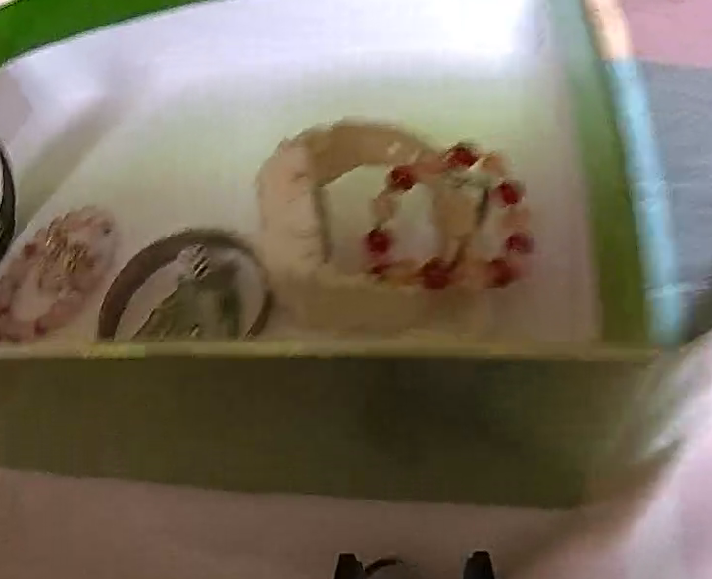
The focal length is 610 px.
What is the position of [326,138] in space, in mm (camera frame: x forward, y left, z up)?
(176, 9, 45)

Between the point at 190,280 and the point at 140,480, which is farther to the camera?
the point at 190,280

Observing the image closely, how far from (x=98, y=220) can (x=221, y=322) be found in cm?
8.6

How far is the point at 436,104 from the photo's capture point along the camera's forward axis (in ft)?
0.754

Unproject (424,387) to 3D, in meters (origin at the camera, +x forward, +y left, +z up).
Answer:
(0.090, -0.010, -0.015)

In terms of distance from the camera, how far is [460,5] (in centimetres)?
23.5

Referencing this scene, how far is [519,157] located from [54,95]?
0.804 ft

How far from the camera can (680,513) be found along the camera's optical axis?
125 mm

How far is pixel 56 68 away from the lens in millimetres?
277

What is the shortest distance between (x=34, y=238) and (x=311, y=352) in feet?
0.632

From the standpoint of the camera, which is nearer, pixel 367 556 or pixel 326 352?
pixel 326 352

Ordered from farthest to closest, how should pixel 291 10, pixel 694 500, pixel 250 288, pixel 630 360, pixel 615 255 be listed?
pixel 291 10 → pixel 250 288 → pixel 694 500 → pixel 615 255 → pixel 630 360

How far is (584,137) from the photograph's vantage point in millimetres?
141

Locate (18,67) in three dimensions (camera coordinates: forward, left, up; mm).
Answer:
(275, 181, 129)

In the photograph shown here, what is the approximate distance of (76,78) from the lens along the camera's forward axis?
28.2 cm

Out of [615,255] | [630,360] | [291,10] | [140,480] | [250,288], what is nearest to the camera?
[630,360]

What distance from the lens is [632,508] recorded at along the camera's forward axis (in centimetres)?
12.8

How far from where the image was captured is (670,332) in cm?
15.5

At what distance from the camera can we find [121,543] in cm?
14.7

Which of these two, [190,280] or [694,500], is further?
[190,280]

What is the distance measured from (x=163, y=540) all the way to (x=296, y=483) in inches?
1.70

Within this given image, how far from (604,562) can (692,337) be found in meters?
0.071

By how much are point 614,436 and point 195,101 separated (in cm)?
23.3
